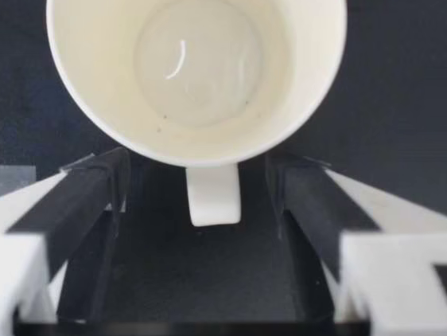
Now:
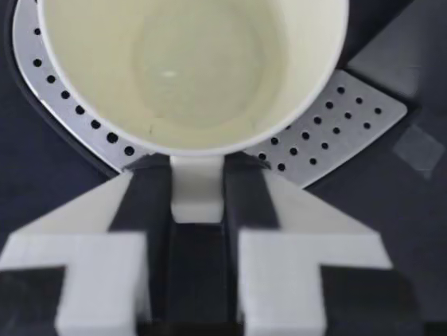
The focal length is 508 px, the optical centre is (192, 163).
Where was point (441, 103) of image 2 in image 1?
out of view
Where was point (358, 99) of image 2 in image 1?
out of view
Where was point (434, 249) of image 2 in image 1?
out of view
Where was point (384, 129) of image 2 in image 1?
out of view
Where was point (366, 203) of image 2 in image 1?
out of view
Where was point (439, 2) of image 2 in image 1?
out of view
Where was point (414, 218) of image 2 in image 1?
out of view
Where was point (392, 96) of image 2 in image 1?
out of view
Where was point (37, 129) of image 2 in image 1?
out of view
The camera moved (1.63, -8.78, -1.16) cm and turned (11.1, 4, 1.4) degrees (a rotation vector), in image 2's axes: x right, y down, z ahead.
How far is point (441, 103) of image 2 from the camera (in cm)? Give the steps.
Same point in image 1: out of view, so can't triangulate
Estimated depth ≈ 22.1 cm
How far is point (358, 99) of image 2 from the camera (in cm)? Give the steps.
Same point in image 1: out of view, so can't triangulate
Estimated depth ≈ 23.1 cm
